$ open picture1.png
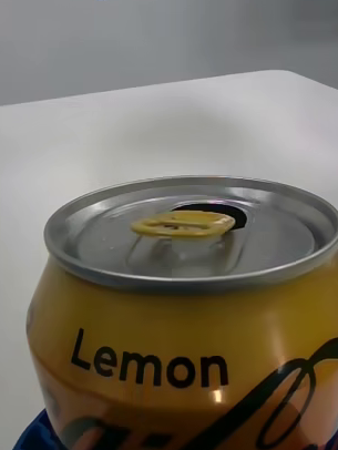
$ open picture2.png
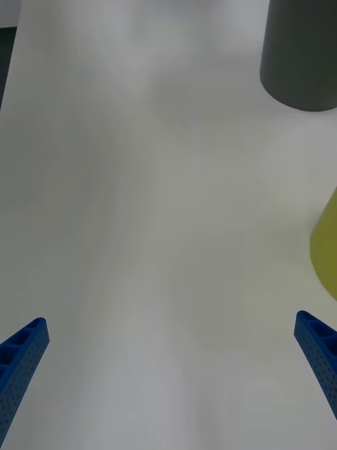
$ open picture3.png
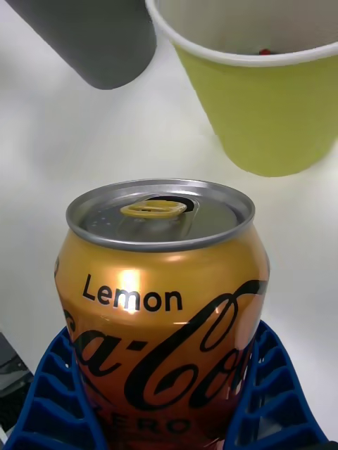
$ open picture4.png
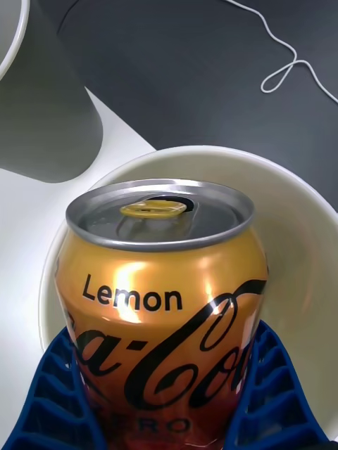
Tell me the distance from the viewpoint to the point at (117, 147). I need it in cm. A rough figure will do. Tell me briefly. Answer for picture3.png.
About 47 cm from the camera.
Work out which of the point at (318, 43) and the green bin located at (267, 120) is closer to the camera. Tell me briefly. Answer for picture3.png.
The closer one is the green bin located at (267, 120).
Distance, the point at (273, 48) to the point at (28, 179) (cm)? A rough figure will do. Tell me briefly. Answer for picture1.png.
Close to 145 cm.
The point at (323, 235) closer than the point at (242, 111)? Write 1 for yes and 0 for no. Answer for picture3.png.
0
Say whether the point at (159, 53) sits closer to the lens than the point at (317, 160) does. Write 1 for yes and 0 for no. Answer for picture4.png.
0
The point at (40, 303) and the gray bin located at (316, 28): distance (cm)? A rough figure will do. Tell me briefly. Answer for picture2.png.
48 cm or so.
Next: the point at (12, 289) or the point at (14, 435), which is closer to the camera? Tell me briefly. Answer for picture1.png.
Pretty sure it's the point at (14, 435).
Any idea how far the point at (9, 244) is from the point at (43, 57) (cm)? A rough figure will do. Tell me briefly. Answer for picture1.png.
About 132 cm.
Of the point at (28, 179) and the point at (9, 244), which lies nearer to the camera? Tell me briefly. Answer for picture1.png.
The point at (9, 244) is closest.
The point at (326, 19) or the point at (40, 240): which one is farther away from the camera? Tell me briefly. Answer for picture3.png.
It would be the point at (40, 240).
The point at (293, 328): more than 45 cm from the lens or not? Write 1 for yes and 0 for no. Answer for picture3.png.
0
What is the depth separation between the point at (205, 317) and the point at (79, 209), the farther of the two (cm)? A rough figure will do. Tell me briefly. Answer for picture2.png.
Around 7 cm, I think.
